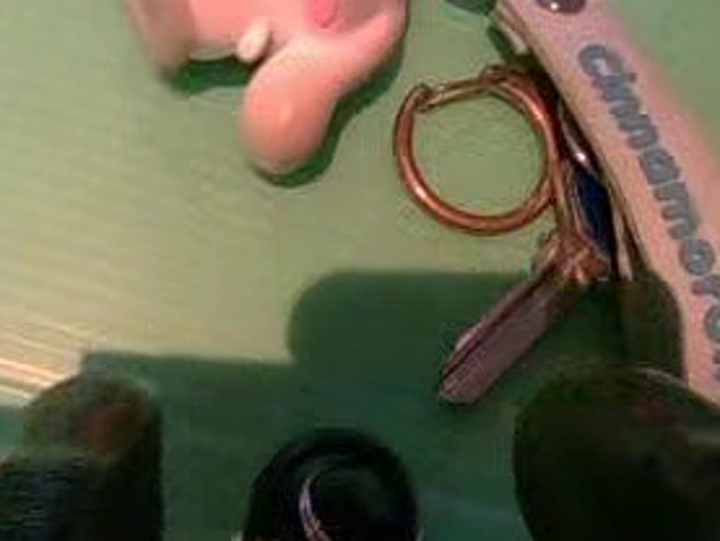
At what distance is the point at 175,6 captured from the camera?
0.402ft

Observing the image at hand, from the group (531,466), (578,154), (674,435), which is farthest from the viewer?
(578,154)

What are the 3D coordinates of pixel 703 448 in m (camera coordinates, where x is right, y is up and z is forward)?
(0.025, -0.013, 0.079)

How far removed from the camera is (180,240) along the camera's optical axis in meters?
0.125

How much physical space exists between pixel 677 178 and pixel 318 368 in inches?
1.86

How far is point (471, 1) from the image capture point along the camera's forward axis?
0.464ft

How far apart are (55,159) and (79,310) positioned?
19 mm

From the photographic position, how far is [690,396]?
0.089 metres

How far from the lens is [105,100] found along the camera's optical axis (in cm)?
12.8

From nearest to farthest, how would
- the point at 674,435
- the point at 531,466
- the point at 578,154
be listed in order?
1. the point at 674,435
2. the point at 531,466
3. the point at 578,154

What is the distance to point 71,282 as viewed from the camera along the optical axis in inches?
4.76

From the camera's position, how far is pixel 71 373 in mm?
119

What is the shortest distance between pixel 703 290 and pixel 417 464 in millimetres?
38

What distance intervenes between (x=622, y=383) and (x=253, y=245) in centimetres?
5.1

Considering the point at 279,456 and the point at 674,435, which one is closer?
the point at 674,435

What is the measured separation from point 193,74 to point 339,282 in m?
0.031

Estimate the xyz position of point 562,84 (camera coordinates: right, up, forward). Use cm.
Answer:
(2.4, 2.2, 13.1)

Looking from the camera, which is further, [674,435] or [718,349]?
[718,349]

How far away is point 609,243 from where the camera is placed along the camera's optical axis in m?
0.130

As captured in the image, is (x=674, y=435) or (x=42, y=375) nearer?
(x=674, y=435)

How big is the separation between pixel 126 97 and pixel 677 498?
82mm

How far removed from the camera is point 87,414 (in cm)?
9.3

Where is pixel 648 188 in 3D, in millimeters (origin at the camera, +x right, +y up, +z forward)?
(33, 9, 126)
